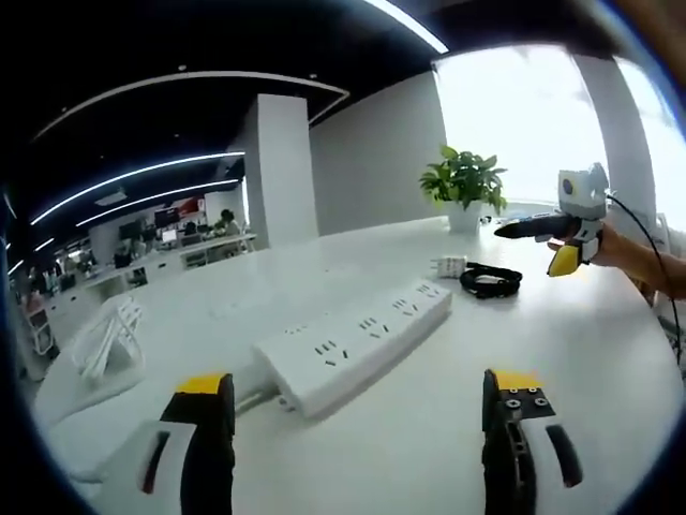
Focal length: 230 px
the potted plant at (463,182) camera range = 0.733m
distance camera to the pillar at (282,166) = 2.561m
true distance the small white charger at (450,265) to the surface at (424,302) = 0.157m
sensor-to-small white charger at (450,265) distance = 0.356m
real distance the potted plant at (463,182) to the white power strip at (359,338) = 0.783m
